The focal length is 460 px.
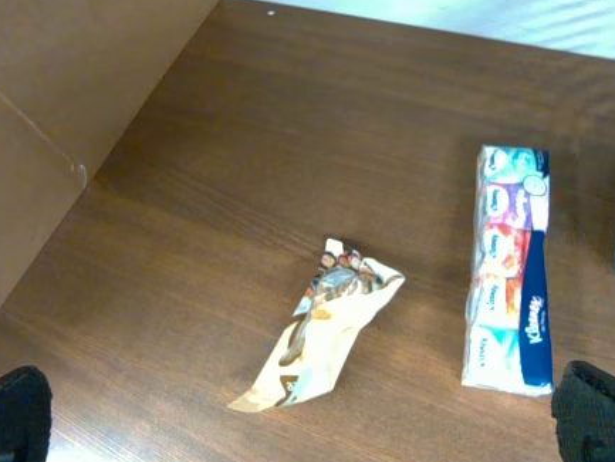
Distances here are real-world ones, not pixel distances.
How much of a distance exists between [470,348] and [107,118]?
0.583 meters

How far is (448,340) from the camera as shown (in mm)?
491

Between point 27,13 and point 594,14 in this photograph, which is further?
point 594,14

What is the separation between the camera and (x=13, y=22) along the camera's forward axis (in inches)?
20.62

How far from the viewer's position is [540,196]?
1.566ft

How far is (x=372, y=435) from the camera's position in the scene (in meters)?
0.464

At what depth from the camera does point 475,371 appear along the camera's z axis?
42.3 centimetres

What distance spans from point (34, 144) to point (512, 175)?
1.895ft

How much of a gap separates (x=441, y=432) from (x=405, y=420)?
0.036 metres

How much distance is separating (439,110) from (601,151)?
0.209 m

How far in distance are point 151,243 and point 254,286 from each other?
0.161 metres

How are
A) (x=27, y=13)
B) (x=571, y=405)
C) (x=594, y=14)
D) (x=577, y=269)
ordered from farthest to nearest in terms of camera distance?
1. (x=594, y=14)
2. (x=27, y=13)
3. (x=577, y=269)
4. (x=571, y=405)

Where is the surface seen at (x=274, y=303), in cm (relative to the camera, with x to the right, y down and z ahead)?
(-3.8, 8.5, 54.7)

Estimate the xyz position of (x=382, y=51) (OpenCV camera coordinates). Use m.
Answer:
(0.115, -0.273, 0.697)

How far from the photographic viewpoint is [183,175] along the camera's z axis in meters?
0.658

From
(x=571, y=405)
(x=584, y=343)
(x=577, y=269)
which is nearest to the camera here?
(x=571, y=405)

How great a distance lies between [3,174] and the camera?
56.7 cm

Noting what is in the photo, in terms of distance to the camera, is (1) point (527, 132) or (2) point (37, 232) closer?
(1) point (527, 132)

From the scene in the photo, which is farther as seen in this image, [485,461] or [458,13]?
[458,13]

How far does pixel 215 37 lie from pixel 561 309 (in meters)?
0.663

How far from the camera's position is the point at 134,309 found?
577 millimetres

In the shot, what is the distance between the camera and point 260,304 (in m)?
0.550

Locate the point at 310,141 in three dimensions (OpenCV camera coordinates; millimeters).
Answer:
(4, -125, 645)
